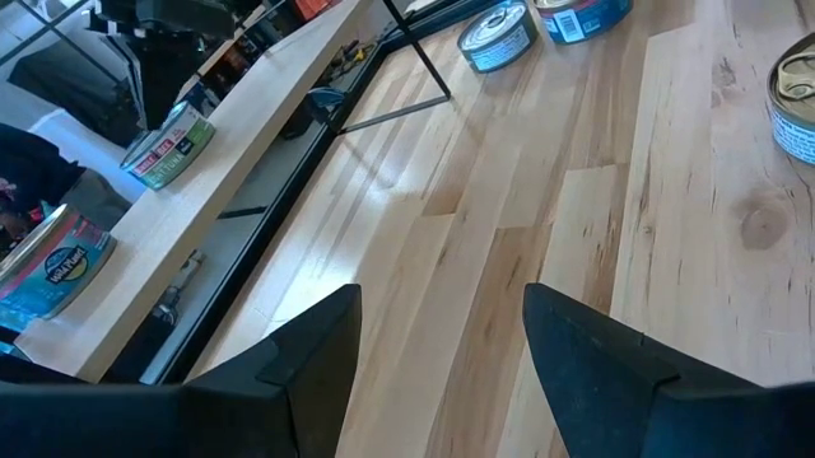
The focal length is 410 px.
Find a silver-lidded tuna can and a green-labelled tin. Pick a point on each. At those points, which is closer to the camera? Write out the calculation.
Silver-lidded tuna can: at (49, 267), depth ≈ 29.4 cm
Green-labelled tin: at (168, 148), depth ≈ 35.3 cm
Depths: 29.4 < 35.3
Closer: silver-lidded tuna can
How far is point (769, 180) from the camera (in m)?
0.215
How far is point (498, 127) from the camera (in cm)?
38.6
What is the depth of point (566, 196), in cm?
28.9
